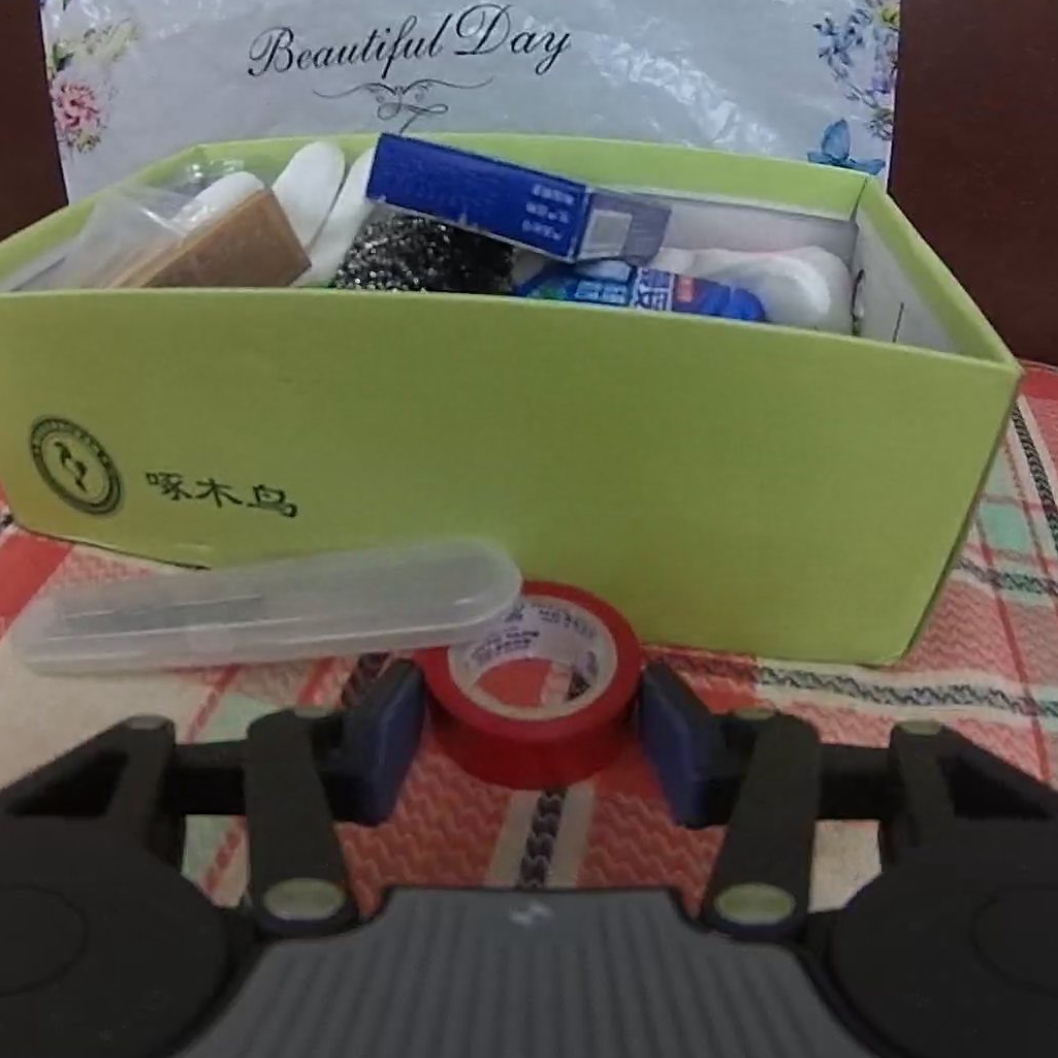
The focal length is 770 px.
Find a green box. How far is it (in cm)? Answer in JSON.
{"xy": [770, 491], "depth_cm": 15.0}
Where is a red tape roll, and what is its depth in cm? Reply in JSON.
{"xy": [564, 645], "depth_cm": 17.2}
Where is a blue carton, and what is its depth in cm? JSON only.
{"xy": [557, 217], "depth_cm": 16.0}
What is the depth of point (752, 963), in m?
0.049
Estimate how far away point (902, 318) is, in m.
0.186
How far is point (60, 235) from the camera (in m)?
0.216
